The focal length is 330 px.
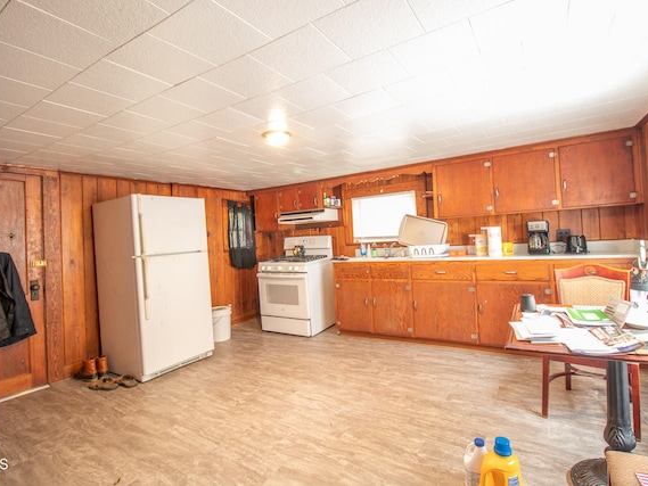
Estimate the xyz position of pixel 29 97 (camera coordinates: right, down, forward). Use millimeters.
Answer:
(-1592, -789, 1836)

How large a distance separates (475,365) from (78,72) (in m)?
3.54

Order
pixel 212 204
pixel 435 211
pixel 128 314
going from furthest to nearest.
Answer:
pixel 212 204, pixel 435 211, pixel 128 314

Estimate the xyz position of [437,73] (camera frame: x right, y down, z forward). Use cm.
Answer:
(62, -93, 177)

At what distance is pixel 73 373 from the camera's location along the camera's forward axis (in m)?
3.49

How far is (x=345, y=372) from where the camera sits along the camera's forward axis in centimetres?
307

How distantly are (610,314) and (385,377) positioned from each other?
1.81 m

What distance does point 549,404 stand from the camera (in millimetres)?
2282

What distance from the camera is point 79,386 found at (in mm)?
3227

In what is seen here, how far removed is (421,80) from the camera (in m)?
1.84

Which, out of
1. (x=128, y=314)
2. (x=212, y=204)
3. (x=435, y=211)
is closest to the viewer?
(x=128, y=314)

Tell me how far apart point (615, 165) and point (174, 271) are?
4396mm

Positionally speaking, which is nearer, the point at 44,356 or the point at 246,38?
the point at 246,38

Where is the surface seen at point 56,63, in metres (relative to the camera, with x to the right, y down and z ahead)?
(-1.20, -0.81, 1.52)

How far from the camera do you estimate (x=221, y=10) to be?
1230mm

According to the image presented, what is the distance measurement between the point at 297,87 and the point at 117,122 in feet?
4.22

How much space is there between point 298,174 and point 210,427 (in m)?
2.99

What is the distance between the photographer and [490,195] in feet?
11.6

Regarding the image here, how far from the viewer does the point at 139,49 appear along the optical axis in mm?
1441

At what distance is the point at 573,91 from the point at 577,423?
2.14m

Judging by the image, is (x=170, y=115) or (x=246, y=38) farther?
(x=170, y=115)

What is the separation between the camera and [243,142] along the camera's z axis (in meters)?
2.84
